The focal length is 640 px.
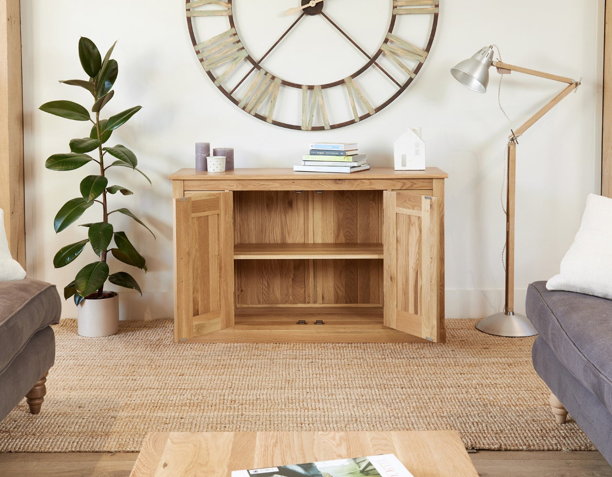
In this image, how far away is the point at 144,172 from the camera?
3402 millimetres

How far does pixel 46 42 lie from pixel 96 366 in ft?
5.63

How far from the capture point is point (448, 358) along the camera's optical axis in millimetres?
2830

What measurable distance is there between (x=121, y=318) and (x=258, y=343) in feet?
2.90

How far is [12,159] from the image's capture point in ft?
10.6

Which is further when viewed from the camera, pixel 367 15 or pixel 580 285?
pixel 367 15

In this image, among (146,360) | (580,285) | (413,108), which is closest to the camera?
(580,285)

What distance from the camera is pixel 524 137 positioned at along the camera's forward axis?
338 cm

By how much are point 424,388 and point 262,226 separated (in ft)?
4.31

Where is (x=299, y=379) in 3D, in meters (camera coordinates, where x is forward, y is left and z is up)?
(2.59, 0.03, -0.57)

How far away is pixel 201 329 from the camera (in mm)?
2955

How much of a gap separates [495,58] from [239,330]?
1899 millimetres

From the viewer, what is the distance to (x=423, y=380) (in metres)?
2.56

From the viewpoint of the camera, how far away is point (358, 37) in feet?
10.8

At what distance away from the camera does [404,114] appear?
336cm

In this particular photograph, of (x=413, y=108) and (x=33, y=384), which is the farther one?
(x=413, y=108)

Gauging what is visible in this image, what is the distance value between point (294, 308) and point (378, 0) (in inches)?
65.2

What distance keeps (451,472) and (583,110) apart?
266 cm

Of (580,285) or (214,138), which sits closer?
(580,285)

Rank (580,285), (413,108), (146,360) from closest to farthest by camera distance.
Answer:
(580,285), (146,360), (413,108)

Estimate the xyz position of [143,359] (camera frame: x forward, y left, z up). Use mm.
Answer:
(2834, 723, -538)

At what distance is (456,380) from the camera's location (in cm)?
256

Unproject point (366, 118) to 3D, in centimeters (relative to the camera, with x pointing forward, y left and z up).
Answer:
(335, -32, 63)
